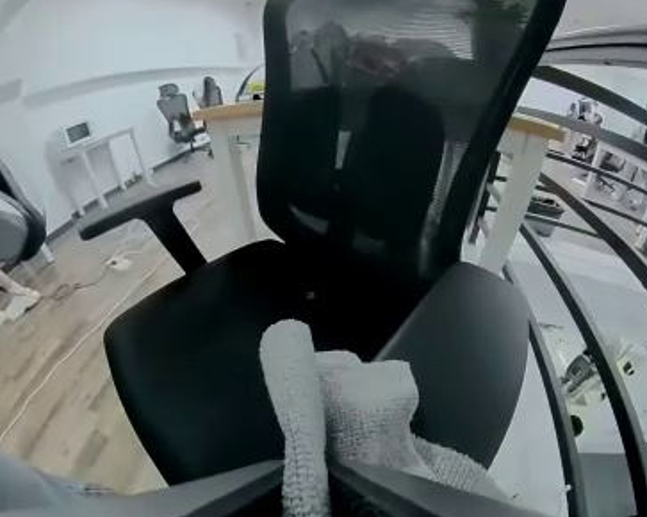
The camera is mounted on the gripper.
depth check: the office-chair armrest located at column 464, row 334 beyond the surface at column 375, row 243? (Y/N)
N
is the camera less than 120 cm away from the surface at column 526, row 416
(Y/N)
Y
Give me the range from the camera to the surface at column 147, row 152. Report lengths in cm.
350.5 cm
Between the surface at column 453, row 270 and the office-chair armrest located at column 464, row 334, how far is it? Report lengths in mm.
78 mm
